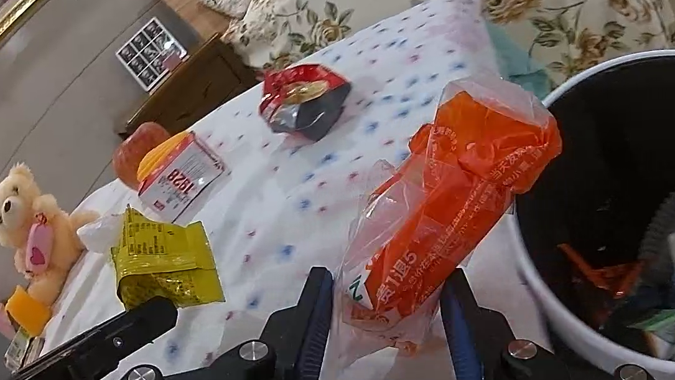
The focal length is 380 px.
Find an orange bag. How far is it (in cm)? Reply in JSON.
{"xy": [491, 141], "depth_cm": 10.8}
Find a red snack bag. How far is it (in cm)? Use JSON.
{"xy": [304, 98], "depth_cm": 27.5}
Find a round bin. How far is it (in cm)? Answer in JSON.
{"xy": [646, 124], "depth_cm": 22.2}
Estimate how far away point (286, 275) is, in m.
0.210
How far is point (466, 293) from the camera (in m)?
0.101
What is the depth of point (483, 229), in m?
0.109
